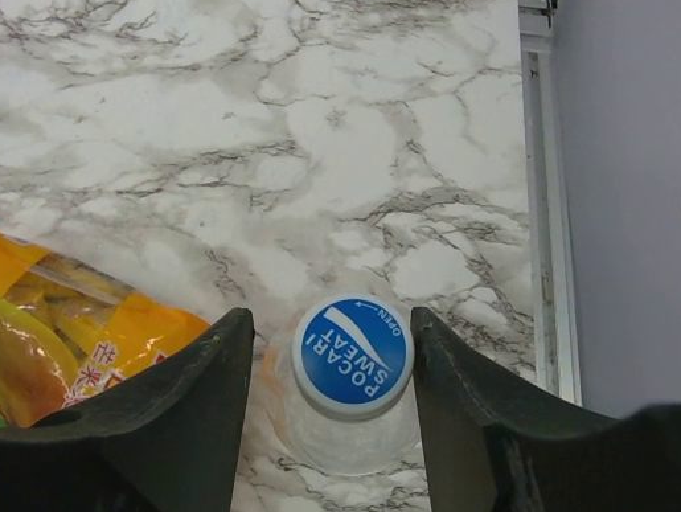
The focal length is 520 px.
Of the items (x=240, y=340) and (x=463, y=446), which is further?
(x=240, y=340)

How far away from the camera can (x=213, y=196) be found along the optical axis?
356 millimetres

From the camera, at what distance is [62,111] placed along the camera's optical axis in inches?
14.47

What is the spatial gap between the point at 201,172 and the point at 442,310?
0.619 ft

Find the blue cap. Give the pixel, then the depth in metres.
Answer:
(353, 352), 0.122 metres

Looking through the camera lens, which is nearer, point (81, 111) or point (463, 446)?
point (463, 446)

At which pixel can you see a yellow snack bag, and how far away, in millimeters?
(17, 343), 247 millimeters

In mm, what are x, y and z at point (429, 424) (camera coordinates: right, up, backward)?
(20, -38, -117)

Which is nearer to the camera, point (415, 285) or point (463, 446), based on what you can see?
point (463, 446)

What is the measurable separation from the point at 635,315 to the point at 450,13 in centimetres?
27.1

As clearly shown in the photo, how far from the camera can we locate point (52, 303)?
0.840ft

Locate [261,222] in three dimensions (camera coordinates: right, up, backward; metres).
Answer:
(-0.053, 0.022, -0.352)

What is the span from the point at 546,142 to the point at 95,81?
1.130ft

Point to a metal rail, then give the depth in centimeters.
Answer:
[538, 197], 38.5 centimeters

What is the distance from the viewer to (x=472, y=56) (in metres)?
0.406

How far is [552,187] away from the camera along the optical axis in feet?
1.296

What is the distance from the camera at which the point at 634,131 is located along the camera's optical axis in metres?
0.342

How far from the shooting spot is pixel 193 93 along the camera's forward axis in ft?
1.243

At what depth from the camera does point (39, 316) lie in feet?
0.827

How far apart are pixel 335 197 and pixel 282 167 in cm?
4.3
